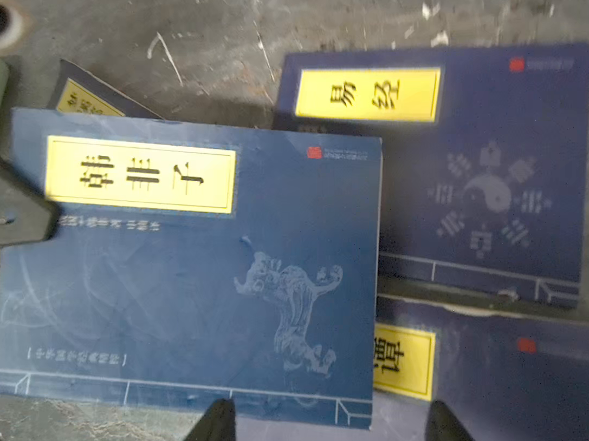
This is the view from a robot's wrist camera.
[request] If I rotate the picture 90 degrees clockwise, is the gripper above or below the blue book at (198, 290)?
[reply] below
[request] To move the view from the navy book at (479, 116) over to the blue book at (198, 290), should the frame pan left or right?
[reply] left
